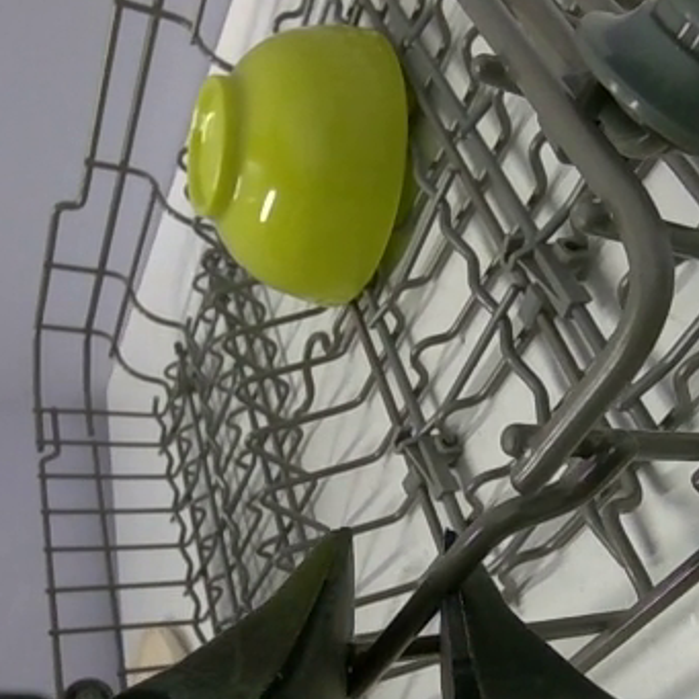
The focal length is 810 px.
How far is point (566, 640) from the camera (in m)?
0.219
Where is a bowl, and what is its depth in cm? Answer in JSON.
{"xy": [296, 136], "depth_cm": 27.6}
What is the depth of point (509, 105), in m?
0.250
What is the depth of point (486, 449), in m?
0.259
